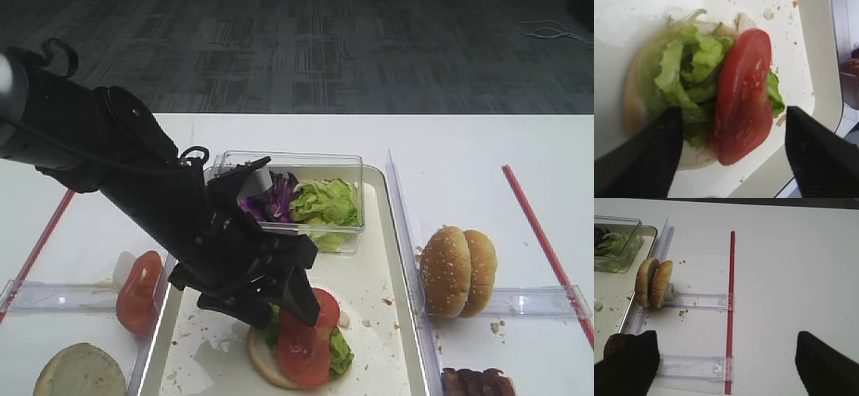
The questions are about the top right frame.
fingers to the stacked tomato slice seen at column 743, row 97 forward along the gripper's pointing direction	0.4 inches
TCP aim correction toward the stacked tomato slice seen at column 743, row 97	0.2 inches right, 0.4 inches up
